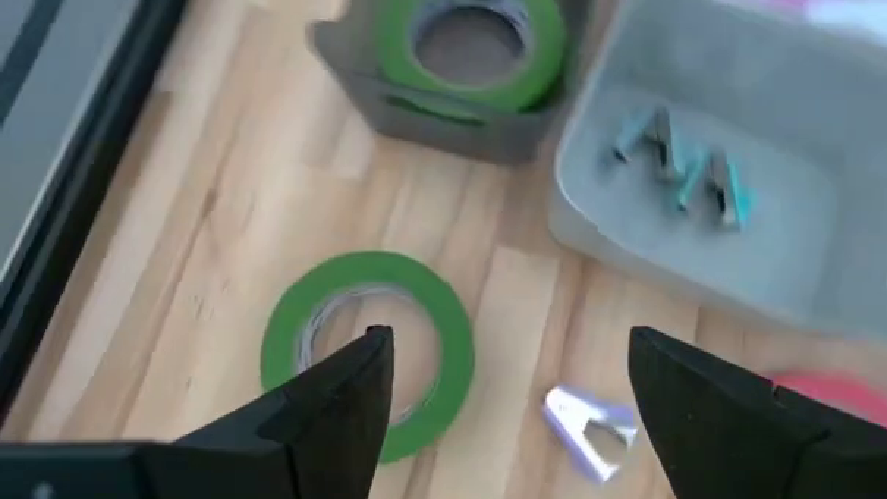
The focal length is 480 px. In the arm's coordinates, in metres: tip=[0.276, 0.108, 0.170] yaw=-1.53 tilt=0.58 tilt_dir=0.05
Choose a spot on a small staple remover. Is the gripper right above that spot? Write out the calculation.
Small staple remover: pixel (571, 411)
Where the gripper would land: (494, 371)
Gap right in the picture ≈ 0.042 m
Gap up in the picture ≈ -0.023 m
Picture right, in the arm's axes = (cos(yaw), sin(yaw)) = (cos(-1.53), sin(-1.53)) = (0.041, -0.999)
Picture up, in the arm's axes = (-sin(yaw), cos(yaw)) = (0.999, 0.041)
Move = gap right × picture right + gap up × picture up = 0.042 × (0.041, -0.999) + (-0.023) × (0.999, 0.041) = (-0.021, -0.043) m
New position = tip + move = (0.276, 0.108) + (-0.021, -0.043) = (0.255, 0.065) m
Distance to move = √((-0.021)² + (-0.043)²) = 0.048 m
Lined up (within 0.02 m)? 0.048 ≥ 0.02, so no
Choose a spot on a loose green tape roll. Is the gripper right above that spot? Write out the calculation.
Loose green tape roll: pixel (456, 352)
Where the gripper would land: (494, 371)
Gap right in the picture ≈ -0.022 m
Gap up in the picture ≈ 0.009 m
Picture right, in the arm's axes = (cos(yaw), sin(yaw)) = (cos(-1.53), sin(-1.53)) = (0.041, -0.999)
Picture up, in the arm's axes = (-sin(yaw), cos(yaw)) = (0.999, 0.041)
Move = gap right × picture right + gap up × picture up = -0.022 × (0.041, -0.999) + 0.009 × (0.999, 0.041) = (0.008, 0.022) m
New position = tip + move = (0.276, 0.108) + (0.008, 0.022) = (0.284, 0.130) m
Distance to move = √(0.008² + 0.022²) = 0.023 m
Lined up (within 0.02 m)? 0.023 ≥ 0.02, so no
